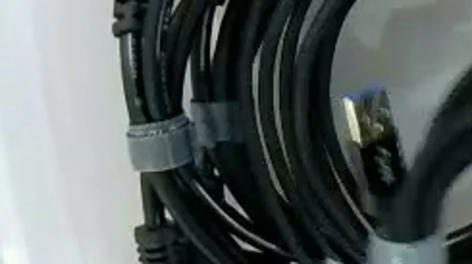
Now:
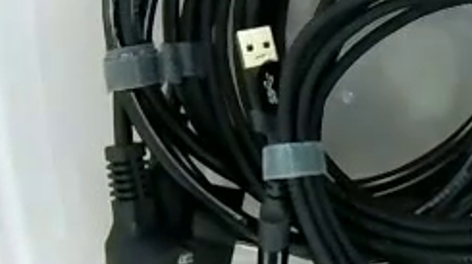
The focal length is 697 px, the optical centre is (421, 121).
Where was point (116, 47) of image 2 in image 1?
[141, 122]
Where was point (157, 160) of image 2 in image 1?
[194, 243]
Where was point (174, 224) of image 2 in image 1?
out of view
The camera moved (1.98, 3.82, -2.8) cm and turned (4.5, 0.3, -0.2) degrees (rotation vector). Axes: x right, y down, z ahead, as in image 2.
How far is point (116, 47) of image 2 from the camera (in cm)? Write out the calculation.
In image 1: (141, 122)
Lens distortion: too large to triangulate
Estimated depth ≈ 21.4 cm
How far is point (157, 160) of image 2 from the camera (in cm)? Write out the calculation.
In image 1: (194, 243)
Lens distortion: too large to triangulate
Estimated depth ≈ 22.2 cm
